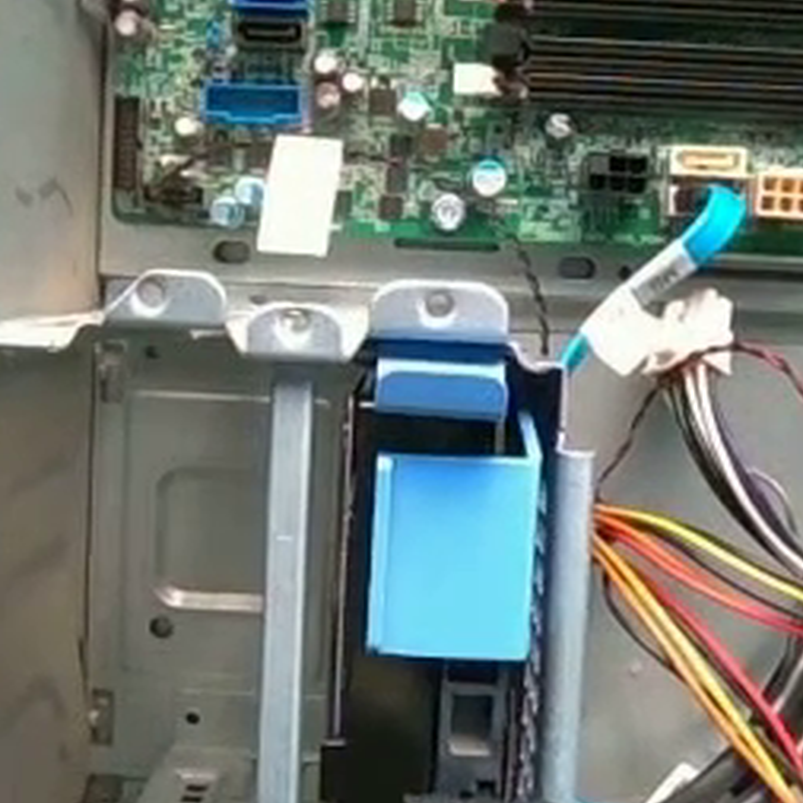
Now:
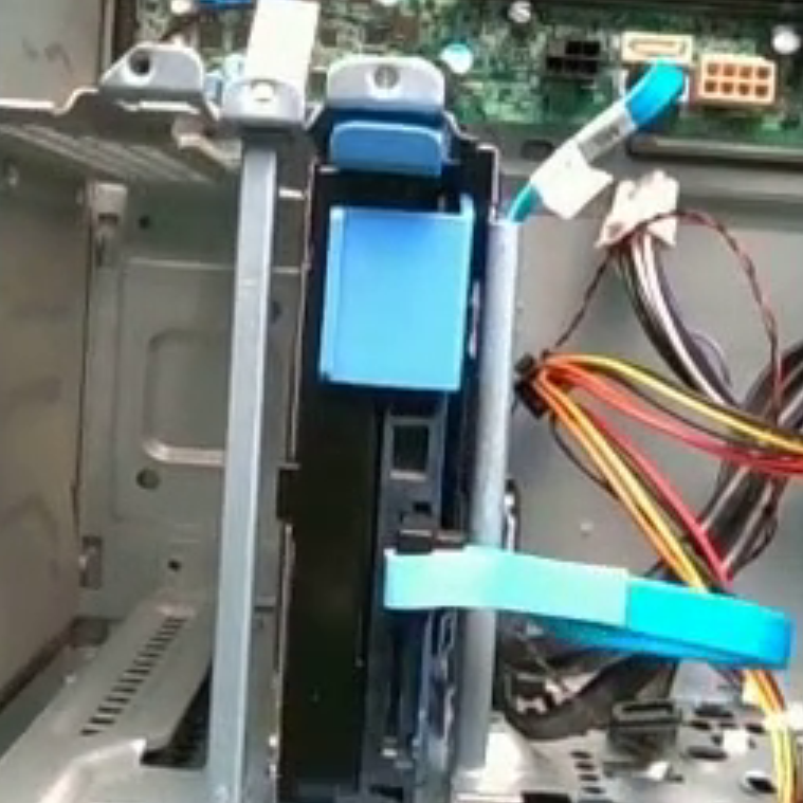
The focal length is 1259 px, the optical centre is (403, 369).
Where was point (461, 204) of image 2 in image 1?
[524, 439]
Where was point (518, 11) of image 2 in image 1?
[556, 124]
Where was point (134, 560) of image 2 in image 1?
[149, 717]
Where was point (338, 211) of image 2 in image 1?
[384, 458]
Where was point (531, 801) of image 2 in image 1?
out of view
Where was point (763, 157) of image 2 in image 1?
out of view
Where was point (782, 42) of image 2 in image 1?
out of view
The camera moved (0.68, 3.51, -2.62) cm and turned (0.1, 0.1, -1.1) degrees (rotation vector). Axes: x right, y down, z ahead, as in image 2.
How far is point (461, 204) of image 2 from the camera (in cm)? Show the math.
Match in image 1: (524, 439)
Lens distortion: small
Corrected for the turn = (524, 439) rotated by (-0.1, -0.1, 1.1) degrees = (520, 443)
Shift in y = 443 − 204 = 239 px
Pixels from centre = 443 − 369 = 74 px
Depth = (focal length × move down − pixels from centre × move ahead) / shift = (1259 × 3.51 − 74 × (-2.62)) / 239 = (4419.09 − (-193.88)) / 239 = 4612.97 / 239 = 19.3 cm
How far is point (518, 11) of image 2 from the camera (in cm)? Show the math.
Match in image 1: (556, 124)
Lens distortion: small
Corrected for the turn = (556, 124) rotated by (-0.1, -0.1, 1.1) degrees = (558, 129)
Shift in y = 129 − 11 = 118 px
Pixels from centre = 129 − 369 = -240 px
Depth = (focal length × move down − pixels from centre × move ahead) / shift = (1259 × 3.51 − (-240) × (-2.62)) / 118 = (4419.09 − 628.8) / 118 = 3790.29 / 118 = 32.1 cm
